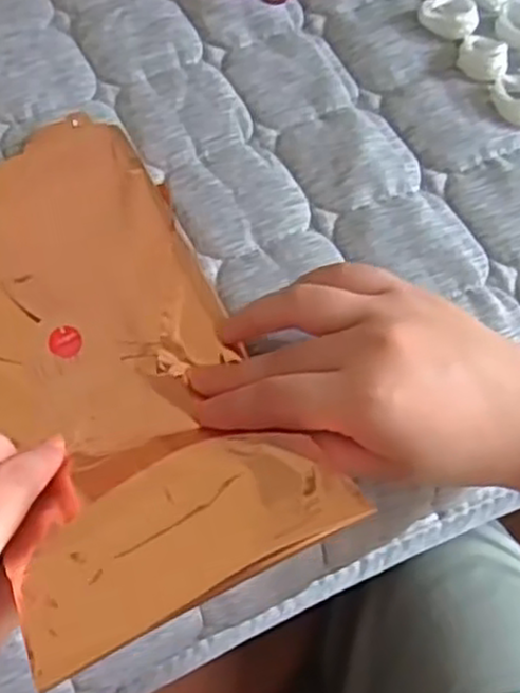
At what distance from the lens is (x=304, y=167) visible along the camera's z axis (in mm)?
434

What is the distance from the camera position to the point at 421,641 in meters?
0.539

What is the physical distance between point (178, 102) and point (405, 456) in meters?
0.241

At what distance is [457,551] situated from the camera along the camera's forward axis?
55.9 centimetres

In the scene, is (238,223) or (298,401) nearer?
(298,401)

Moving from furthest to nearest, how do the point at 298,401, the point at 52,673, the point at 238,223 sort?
the point at 238,223
the point at 298,401
the point at 52,673

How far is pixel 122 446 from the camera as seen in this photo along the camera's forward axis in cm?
35.8

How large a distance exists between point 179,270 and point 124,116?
11.3 centimetres

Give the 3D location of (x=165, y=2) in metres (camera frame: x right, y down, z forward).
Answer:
(-0.056, -0.199, 0.485)

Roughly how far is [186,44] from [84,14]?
2.62 inches

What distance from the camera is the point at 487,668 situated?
0.512 m

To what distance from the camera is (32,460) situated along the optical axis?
32.9 centimetres

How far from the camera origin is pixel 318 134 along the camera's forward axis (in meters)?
0.443

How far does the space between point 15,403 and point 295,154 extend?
0.196 meters

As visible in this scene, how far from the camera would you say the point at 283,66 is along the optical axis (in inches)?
18.26

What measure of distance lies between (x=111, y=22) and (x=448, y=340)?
0.942ft

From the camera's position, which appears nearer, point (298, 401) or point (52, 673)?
point (52, 673)

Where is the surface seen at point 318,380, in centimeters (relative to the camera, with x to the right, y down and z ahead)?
(2.3, 1.4, 32.4)

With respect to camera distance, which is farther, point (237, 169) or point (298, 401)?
point (237, 169)

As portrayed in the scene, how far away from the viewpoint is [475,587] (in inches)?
21.28

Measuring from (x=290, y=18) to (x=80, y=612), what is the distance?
1.162ft

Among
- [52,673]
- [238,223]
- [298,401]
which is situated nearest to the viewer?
[52,673]

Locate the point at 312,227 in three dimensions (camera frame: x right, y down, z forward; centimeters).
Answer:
(2.6, -6.0, 41.9)
